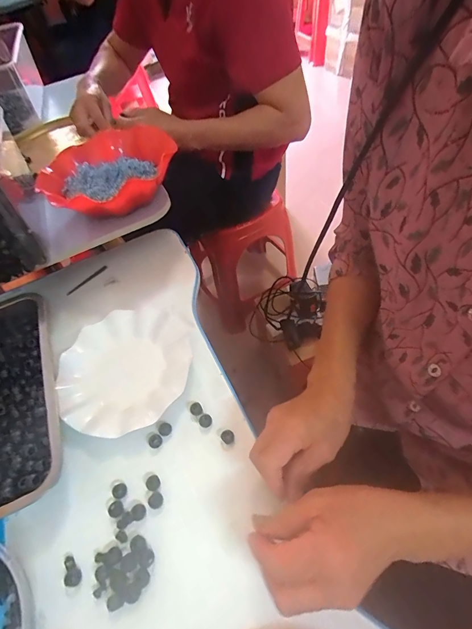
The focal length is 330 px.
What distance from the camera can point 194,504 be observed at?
0.35 m

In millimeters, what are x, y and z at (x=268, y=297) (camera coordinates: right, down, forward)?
(89, -48, 901)

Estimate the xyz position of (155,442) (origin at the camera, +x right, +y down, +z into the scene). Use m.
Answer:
(-0.097, 0.155, 0.395)

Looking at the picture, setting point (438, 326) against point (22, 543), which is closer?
point (438, 326)

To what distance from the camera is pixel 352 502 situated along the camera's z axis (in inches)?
10.70

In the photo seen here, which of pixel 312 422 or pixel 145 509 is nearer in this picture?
pixel 312 422

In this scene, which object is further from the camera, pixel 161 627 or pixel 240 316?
pixel 240 316

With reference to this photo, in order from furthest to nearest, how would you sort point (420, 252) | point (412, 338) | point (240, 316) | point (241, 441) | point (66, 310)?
point (240, 316) > point (66, 310) > point (241, 441) > point (412, 338) > point (420, 252)

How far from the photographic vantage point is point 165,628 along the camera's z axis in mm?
299

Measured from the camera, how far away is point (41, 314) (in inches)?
19.87

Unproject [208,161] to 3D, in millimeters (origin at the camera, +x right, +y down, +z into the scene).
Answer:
(-62, -353, 755)

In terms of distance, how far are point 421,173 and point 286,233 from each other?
825 millimetres

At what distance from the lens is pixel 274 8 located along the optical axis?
593 mm

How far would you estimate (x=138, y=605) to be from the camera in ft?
1.02

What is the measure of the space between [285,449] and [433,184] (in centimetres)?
25.3

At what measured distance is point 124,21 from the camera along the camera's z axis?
78.2 centimetres

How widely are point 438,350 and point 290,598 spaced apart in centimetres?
24.3

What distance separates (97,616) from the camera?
307mm

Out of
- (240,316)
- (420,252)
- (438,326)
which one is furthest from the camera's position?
(240,316)

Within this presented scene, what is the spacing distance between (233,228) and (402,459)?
26.78 inches

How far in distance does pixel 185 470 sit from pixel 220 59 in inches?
29.38

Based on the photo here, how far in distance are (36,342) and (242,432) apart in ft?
1.03

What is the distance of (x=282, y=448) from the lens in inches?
12.17
